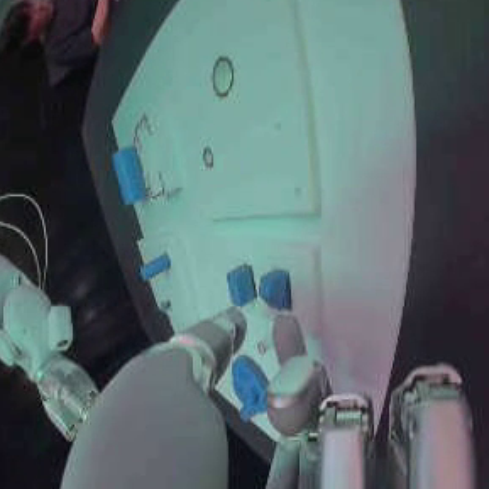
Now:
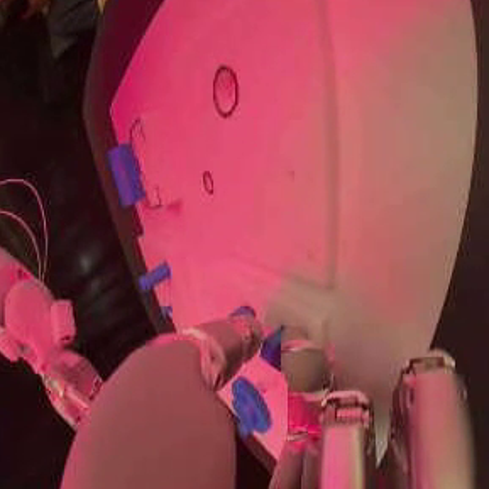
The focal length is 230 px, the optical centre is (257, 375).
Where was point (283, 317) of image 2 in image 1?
[276, 267]
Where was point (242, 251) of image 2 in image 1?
[239, 211]
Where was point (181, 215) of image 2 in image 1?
[182, 197]
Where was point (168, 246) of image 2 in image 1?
[168, 231]
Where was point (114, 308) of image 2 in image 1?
[110, 330]
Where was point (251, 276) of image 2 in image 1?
[247, 234]
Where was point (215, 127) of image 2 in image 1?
[214, 107]
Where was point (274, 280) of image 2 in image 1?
[269, 228]
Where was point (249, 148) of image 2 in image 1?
[243, 117]
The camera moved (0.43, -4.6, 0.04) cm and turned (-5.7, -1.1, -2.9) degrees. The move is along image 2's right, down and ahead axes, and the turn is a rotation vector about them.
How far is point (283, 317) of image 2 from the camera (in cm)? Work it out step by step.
In image 1: (276, 267)
Lens distortion: too large to triangulate
Estimated depth ≈ 14.2 cm
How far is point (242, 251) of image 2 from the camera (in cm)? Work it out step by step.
In image 1: (239, 211)
Lens distortion: too large to triangulate
Estimated depth ≈ 14.0 cm
